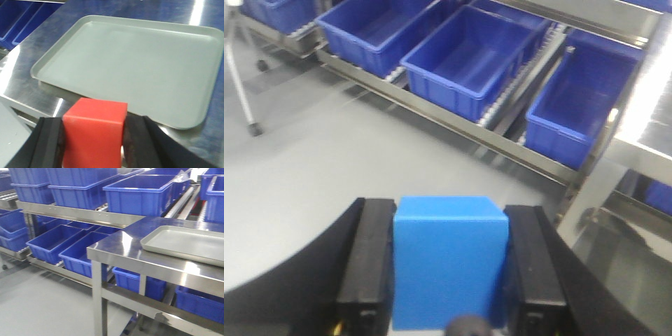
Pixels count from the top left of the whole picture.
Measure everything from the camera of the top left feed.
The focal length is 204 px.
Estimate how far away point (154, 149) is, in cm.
8.7
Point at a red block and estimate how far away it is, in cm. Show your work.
Pixel: (94, 136)
Endpoints: (65, 134), (122, 140)
Apparent size = √((122 − 65)² + (140 − 134)²) = 57 px
Real size ≈ 3.0 cm
Distance from the camera = focal length × real size ÷ apparent size = 204 × 3.0 ÷ 57 = 10.7 cm
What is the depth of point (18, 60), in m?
0.483
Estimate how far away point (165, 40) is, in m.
0.405
